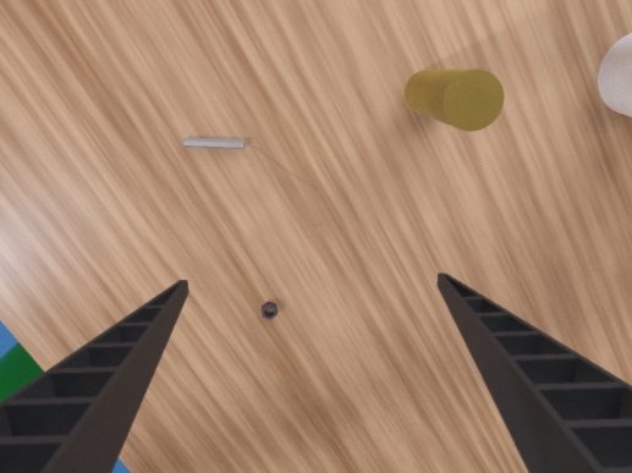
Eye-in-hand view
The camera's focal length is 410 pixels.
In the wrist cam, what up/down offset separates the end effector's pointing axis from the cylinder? 7.1cm up
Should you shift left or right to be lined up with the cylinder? right
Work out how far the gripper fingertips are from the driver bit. 11.2cm
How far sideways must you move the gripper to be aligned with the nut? 2.8cm to the left
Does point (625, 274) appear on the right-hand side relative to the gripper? yes
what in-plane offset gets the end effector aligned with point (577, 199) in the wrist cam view 16.5cm to the right, 0.4cm up
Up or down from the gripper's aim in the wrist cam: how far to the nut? 7.3cm down
